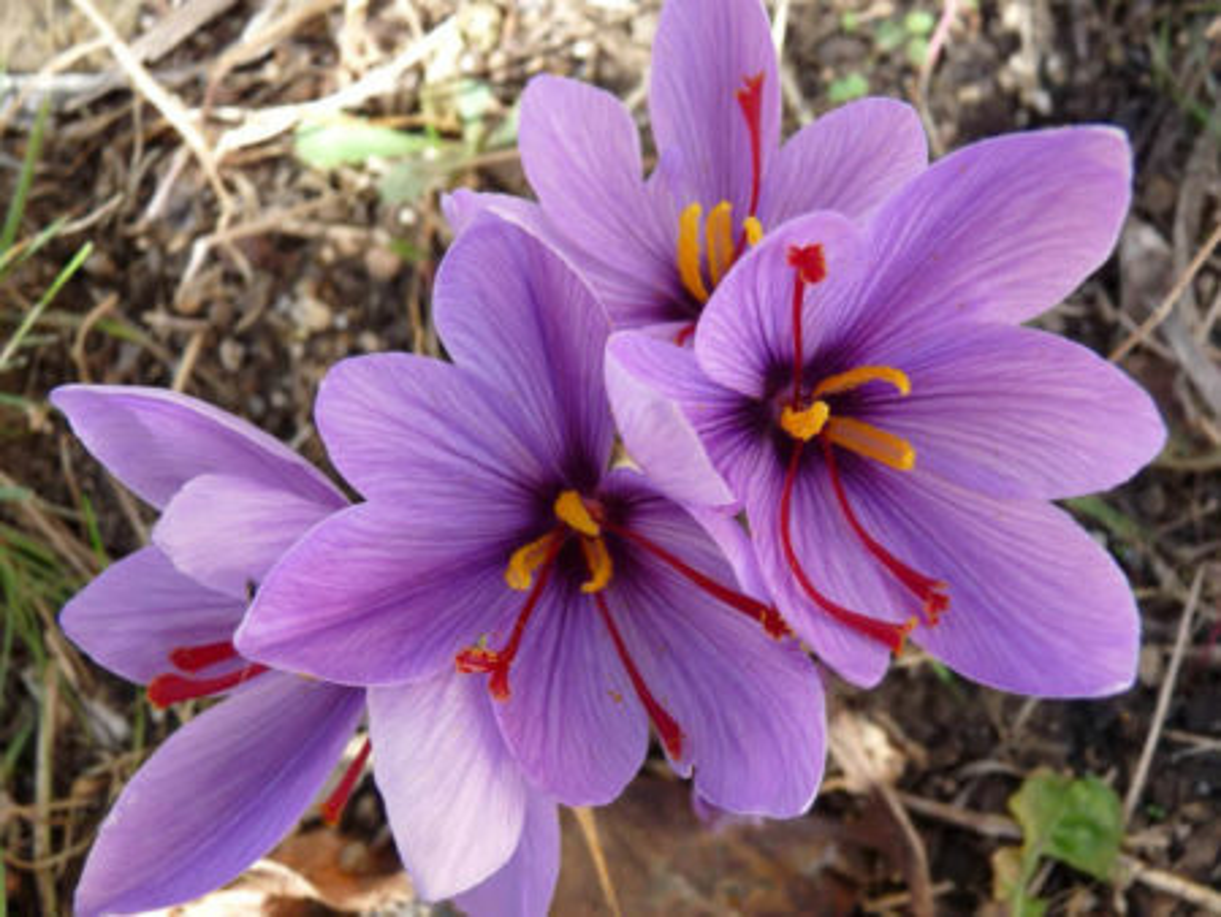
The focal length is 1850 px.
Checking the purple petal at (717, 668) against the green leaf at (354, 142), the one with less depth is the purple petal.
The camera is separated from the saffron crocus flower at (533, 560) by 180 millimetres.
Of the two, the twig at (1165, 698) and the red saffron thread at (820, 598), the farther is the twig.
